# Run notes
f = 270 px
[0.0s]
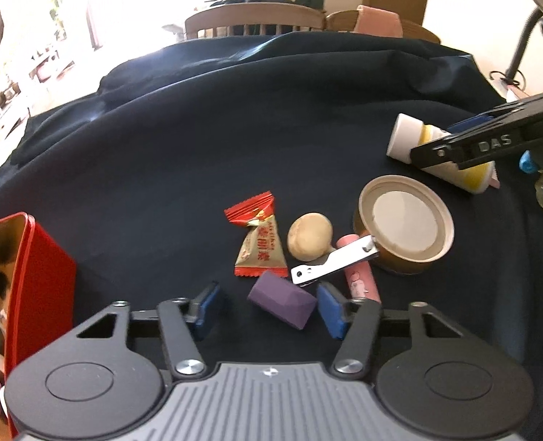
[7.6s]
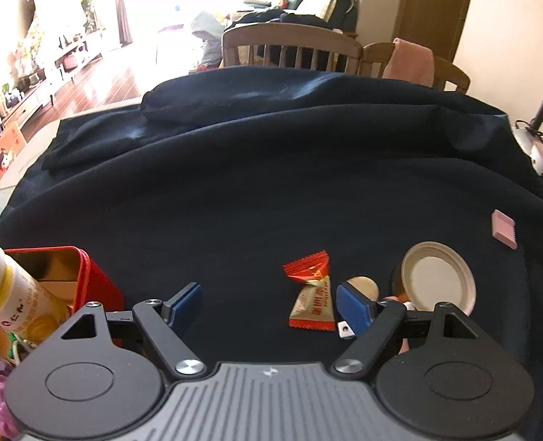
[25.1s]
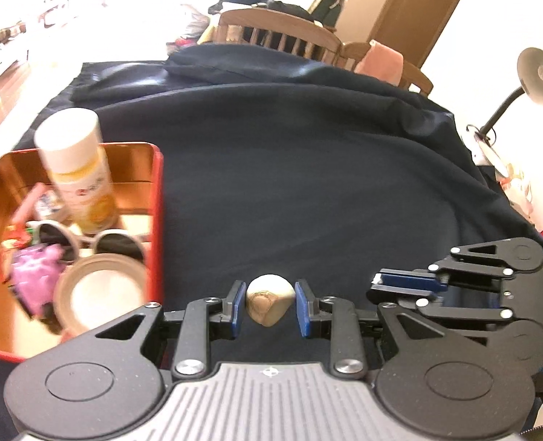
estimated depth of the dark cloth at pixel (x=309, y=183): 32.0 centimetres
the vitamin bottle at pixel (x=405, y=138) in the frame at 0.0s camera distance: 21.2 centimetres
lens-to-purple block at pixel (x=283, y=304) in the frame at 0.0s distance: 15.0 centimetres
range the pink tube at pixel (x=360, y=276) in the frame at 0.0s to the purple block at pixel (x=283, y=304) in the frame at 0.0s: 5.0 centimetres
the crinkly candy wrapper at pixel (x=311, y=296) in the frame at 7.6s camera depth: 18.3 centimetres
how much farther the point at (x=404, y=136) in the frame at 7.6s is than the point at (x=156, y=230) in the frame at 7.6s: 6.0 centimetres
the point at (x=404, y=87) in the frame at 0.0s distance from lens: 28.5 centimetres
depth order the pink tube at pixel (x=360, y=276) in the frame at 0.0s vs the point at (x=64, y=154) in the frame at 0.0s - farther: The point at (x=64, y=154) in the frame at 0.0s
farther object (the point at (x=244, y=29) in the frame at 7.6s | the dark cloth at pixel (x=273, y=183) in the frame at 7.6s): The point at (x=244, y=29) in the frame at 7.6s
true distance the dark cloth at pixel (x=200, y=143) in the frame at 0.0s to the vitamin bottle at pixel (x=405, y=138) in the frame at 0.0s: 18.4 centimetres
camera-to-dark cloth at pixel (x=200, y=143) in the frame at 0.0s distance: 23.7 centimetres
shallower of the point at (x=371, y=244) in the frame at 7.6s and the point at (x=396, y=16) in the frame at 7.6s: The point at (x=371, y=244) in the frame at 7.6s
